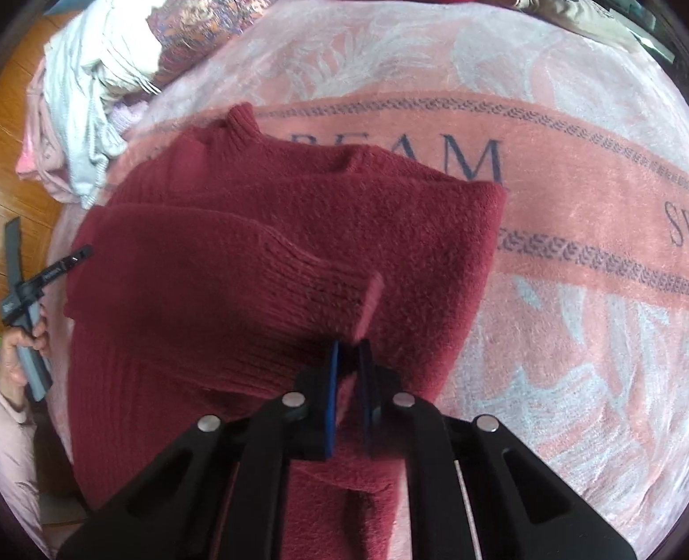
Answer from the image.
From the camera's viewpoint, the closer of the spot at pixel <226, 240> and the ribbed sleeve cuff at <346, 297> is the ribbed sleeve cuff at <346, 297>.
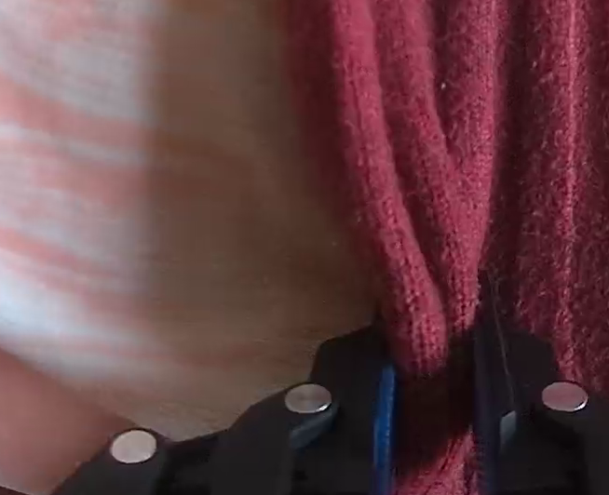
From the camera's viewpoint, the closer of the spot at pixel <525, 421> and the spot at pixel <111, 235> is the spot at pixel <525, 421>.
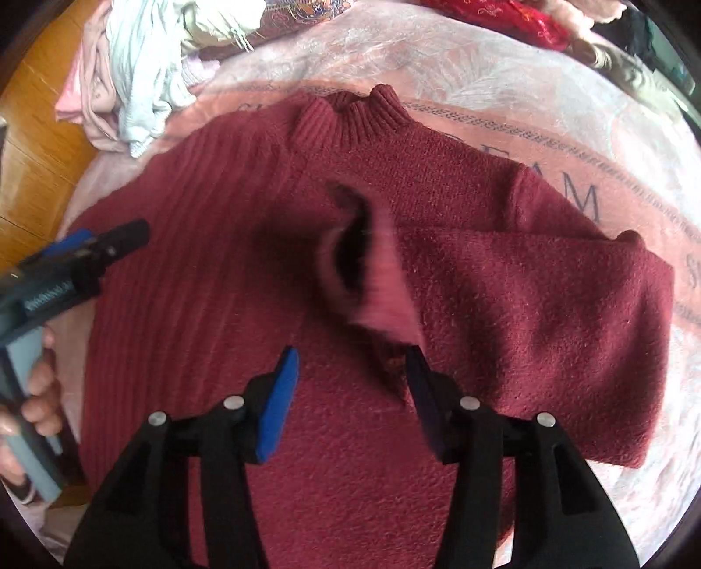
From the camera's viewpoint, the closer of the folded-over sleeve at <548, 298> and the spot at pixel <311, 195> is the folded-over sleeve at <548, 298>.
